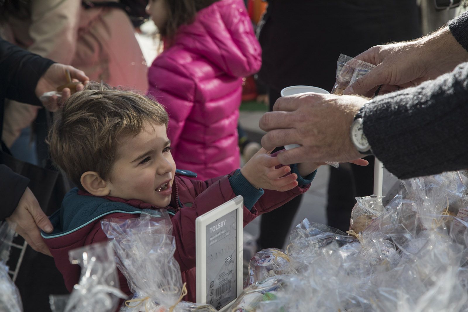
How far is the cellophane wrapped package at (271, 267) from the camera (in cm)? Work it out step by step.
Edge pixels: (243, 286), (293, 269)
Real size ≈ 7.9 cm
Apparent size = √((293 - 243)² + (286 - 269)²) = 53 px
Focal length ≈ 1200 px
Depth = focal length · real size / apparent size = 1200 · 7.9 / 53 = 178.9 cm
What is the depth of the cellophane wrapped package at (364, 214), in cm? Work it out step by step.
Edge pixels: (358, 197), (358, 234)
Real size ≈ 5.9 cm
Apparent size = 234 - 197 = 37 px
Depth = focal length · real size / apparent size = 1200 · 5.9 / 37 = 191.4 cm
